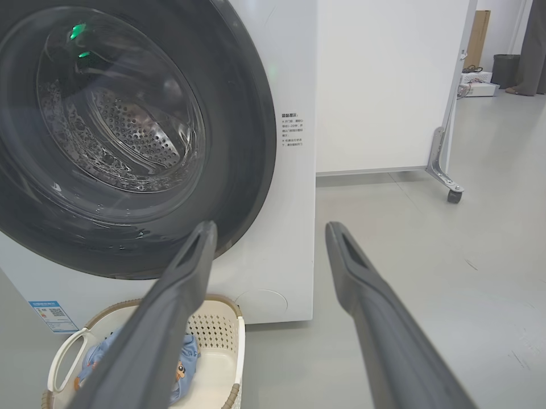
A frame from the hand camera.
The z-distance from the camera to point x=385, y=169 is 44 in.
The z-distance from the camera to point x=230, y=158 is 15 in.
From the look of it, point x=425, y=147 is 42 in from the camera.
Point x=434, y=20 has a depth from the camera of 34 in.
The actual distance between point x=230, y=158 and point x=274, y=324 is close to 16 in.
